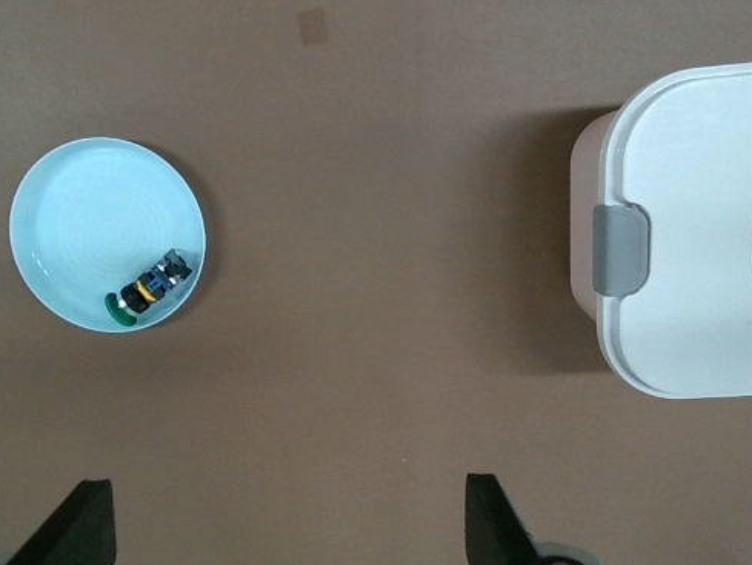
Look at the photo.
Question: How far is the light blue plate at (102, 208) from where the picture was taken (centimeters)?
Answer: 57.0 centimeters

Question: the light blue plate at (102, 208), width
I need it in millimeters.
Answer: 185 millimeters

